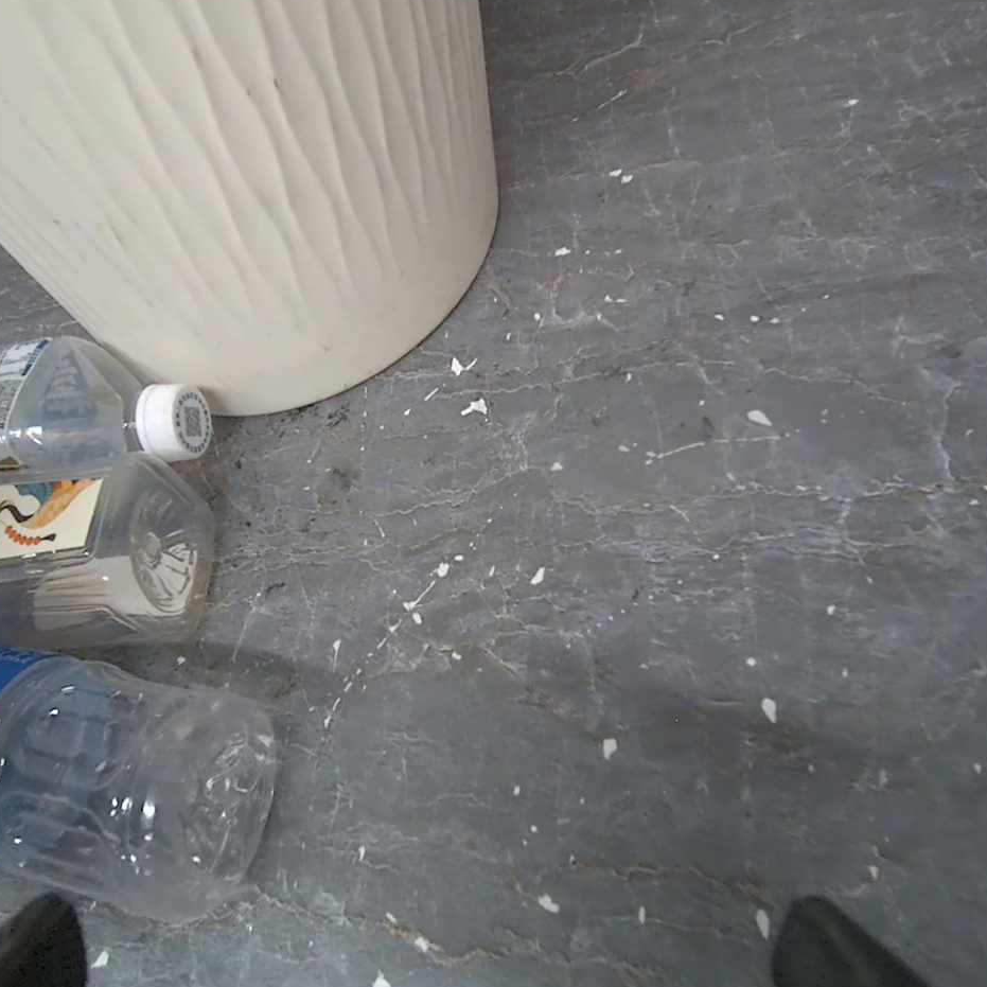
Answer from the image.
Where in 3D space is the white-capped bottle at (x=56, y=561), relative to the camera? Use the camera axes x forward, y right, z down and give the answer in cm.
(24.5, -12.8, 1.4)

